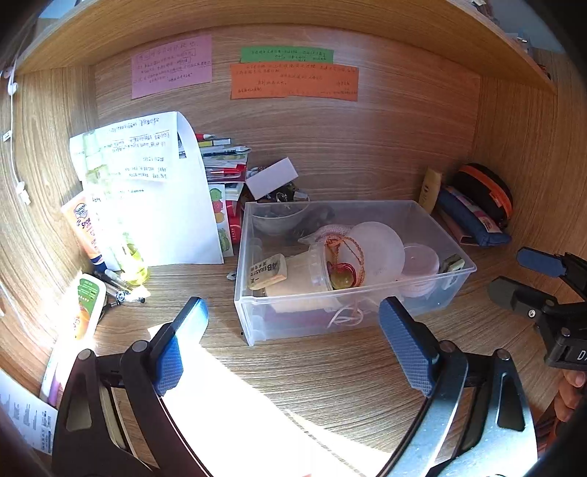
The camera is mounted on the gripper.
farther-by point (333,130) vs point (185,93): 0.075 m.
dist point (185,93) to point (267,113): 0.139 m.
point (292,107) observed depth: 0.317 m.
